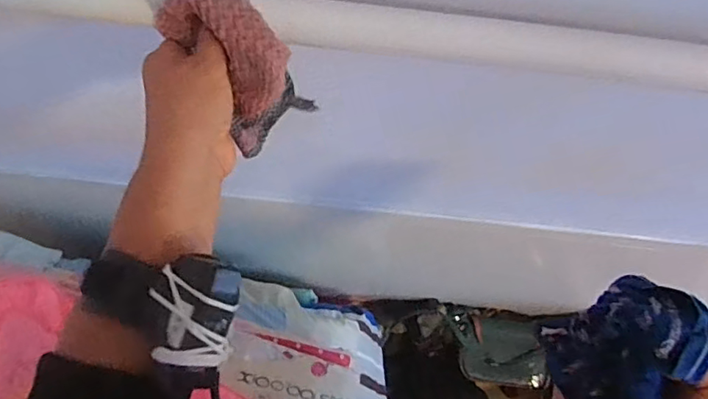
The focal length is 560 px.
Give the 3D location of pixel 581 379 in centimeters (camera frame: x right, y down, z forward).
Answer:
(19.3, 15.3, 47.8)

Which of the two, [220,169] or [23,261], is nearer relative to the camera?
[220,169]

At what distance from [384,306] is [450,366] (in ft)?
0.630

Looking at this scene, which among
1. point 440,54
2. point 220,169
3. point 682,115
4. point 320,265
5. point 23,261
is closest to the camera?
point 220,169

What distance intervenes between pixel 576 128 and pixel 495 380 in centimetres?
55.7

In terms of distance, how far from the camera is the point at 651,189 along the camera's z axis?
1029 mm

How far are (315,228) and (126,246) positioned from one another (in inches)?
33.87

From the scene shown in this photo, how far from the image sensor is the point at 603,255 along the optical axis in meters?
1.243

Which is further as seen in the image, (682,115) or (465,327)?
(465,327)

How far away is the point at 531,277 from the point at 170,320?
3.743 ft

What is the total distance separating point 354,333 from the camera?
95.0 cm

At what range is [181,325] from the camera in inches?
11.52

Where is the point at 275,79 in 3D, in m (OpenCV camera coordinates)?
(-0.051, -0.076, 0.361)

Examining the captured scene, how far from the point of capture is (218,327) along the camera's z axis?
0.300m

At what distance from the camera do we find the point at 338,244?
121.0cm

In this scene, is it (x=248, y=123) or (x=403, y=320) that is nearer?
(x=248, y=123)

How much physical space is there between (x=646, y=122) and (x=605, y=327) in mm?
636

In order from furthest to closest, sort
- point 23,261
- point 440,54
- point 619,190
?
point 619,190
point 23,261
point 440,54

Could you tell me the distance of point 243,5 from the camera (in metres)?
0.350

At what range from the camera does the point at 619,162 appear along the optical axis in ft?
3.380

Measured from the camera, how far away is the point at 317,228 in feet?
3.861

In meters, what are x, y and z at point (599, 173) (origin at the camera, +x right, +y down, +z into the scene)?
(0.464, -0.049, 1.070)

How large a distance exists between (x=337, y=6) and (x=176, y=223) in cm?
17.8
